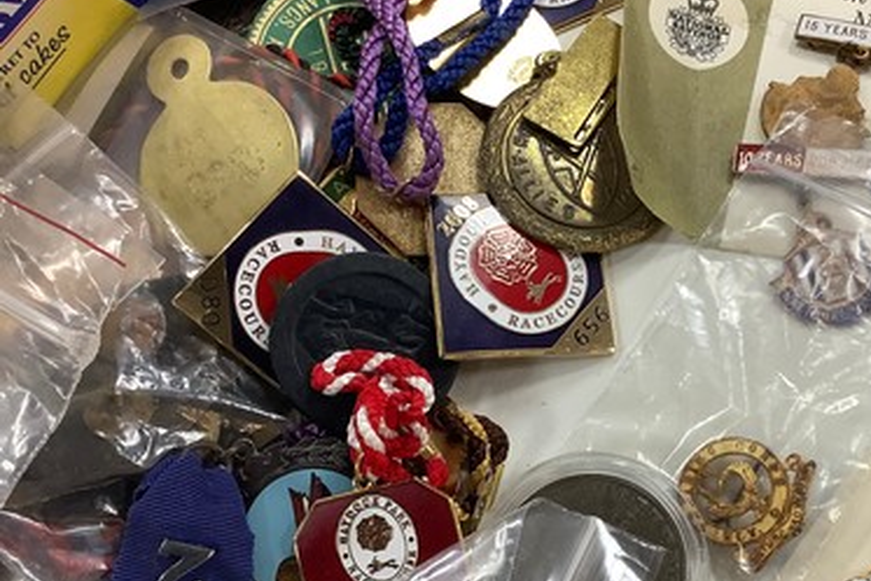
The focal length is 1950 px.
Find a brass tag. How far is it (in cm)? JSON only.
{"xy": [211, 145], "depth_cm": 40.1}
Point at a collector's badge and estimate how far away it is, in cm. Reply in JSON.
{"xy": [269, 269], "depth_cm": 39.2}
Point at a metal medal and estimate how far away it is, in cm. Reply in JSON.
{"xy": [561, 176], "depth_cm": 40.1}
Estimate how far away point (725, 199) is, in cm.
39.8
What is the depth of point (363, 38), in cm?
41.1
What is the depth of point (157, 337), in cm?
39.8
